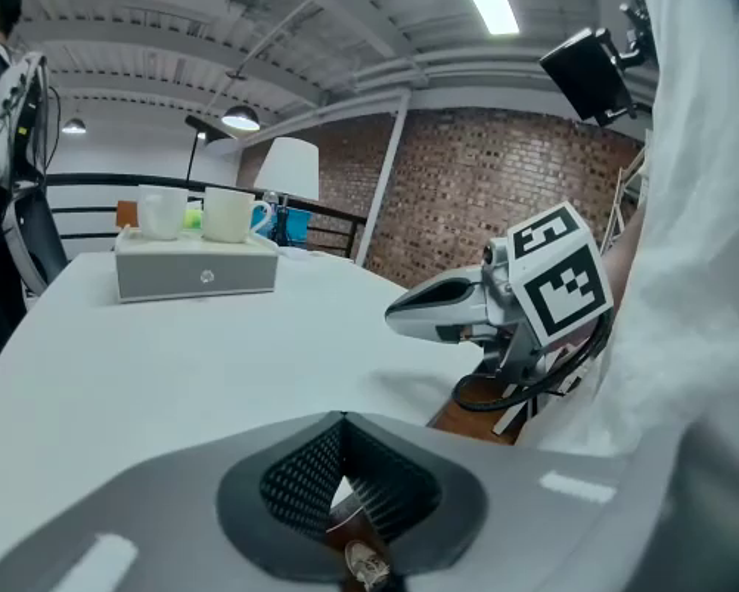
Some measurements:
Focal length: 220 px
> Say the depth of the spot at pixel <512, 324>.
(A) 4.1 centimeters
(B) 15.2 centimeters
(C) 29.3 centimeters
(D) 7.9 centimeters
(B)
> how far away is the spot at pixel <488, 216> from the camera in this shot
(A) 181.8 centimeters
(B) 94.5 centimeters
(A)
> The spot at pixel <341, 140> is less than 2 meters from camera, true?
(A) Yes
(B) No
(B)
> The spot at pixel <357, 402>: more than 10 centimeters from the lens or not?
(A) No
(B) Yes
(B)
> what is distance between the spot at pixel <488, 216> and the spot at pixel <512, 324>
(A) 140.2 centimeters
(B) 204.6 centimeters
(B)
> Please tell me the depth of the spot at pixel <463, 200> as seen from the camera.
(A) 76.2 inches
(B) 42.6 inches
(A)
